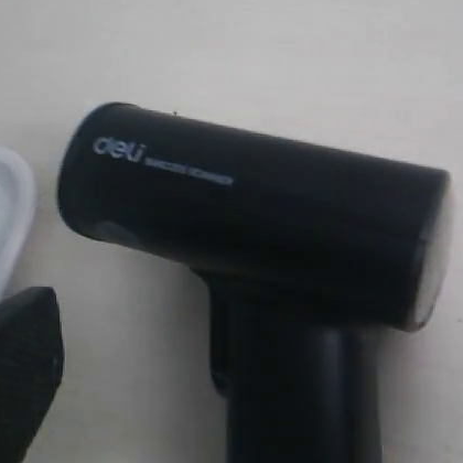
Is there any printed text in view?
Yes, there is.
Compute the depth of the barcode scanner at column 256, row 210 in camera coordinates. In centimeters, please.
Around 13.6 cm.
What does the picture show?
A black Deli barcode scanner lies on a pale surface, with part of a white object and a dark gripper finger at the left edge.
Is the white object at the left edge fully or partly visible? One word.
Partly
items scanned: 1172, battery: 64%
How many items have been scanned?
1172 items
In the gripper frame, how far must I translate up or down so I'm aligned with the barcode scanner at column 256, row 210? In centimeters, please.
Up 1.7 cm.
